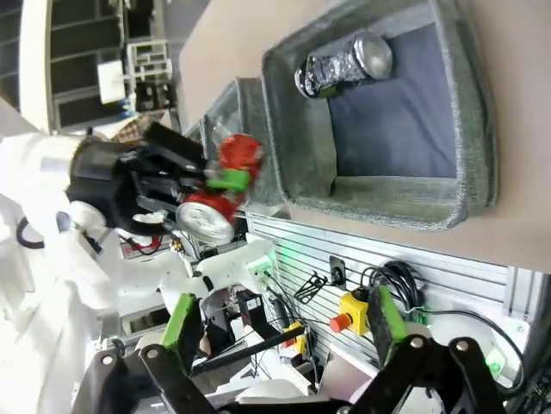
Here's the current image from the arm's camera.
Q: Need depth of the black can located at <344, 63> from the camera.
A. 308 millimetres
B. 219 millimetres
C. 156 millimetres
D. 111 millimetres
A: A.
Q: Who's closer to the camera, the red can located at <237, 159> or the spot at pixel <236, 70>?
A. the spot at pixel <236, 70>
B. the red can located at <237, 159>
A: B.
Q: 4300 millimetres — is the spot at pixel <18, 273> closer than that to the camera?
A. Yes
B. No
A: A.
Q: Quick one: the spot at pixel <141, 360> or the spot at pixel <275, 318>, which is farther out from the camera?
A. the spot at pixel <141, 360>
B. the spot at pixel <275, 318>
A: B.
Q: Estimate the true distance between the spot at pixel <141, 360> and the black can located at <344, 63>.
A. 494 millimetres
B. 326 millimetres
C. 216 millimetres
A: B.
